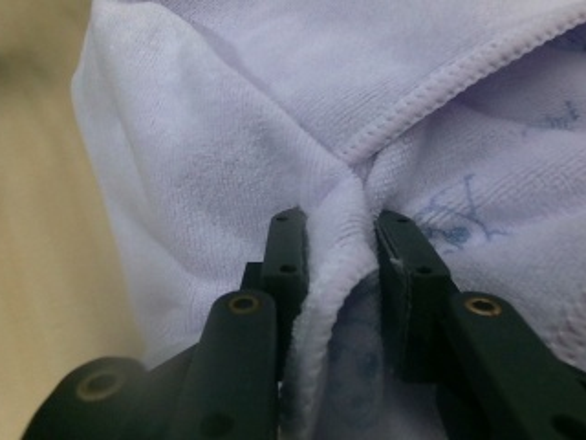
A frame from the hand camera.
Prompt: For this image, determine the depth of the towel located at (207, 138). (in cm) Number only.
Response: 13.2

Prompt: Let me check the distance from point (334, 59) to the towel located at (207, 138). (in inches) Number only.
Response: 2.0

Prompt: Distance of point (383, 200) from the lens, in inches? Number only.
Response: 4.3

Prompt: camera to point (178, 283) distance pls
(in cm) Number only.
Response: 12.9

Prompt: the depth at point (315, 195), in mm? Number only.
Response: 114

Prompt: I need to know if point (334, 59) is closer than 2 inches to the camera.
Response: no

